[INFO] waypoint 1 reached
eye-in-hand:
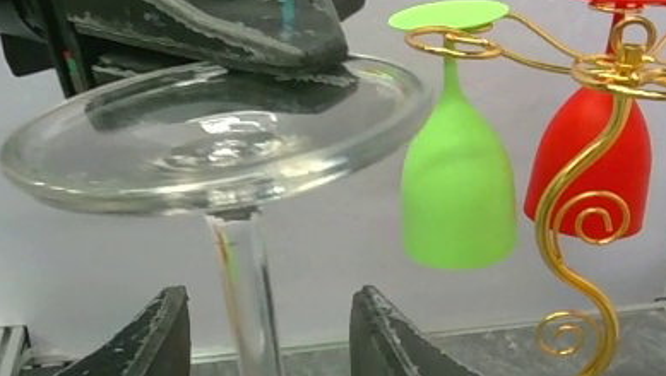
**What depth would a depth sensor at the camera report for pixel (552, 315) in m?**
0.785 m

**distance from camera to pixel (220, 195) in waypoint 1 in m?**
0.107 m

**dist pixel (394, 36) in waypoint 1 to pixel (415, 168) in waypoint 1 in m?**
0.202 m

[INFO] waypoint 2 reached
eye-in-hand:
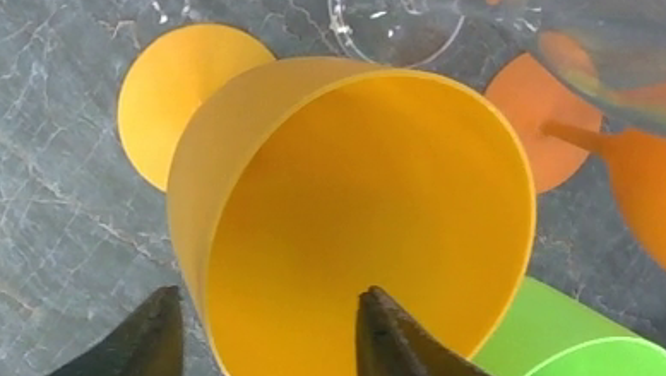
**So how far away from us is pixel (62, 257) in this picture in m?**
0.303 m

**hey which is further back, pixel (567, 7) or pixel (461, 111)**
Pixel (567, 7)

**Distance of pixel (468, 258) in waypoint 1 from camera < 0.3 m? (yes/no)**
No

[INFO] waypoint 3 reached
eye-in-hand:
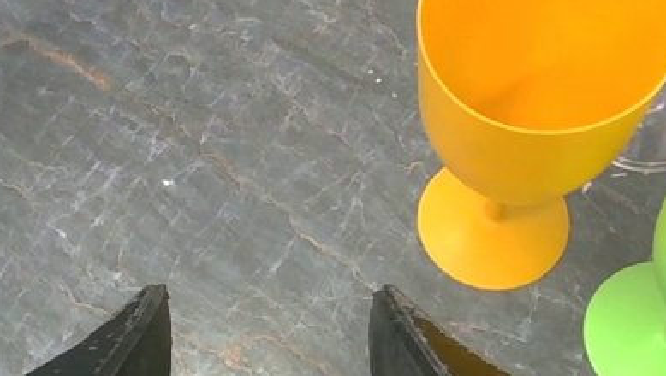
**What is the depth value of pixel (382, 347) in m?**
0.127 m

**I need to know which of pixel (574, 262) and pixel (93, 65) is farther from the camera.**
Pixel (93, 65)

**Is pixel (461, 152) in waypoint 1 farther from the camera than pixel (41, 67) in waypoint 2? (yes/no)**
Yes

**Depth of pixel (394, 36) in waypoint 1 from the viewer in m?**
0.672 m

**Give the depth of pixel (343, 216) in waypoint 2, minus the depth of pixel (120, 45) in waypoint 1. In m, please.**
0.058 m

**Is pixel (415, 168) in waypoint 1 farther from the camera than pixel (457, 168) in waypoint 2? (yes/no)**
Yes

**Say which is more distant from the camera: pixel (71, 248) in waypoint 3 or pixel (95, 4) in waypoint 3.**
Pixel (95, 4) in waypoint 3

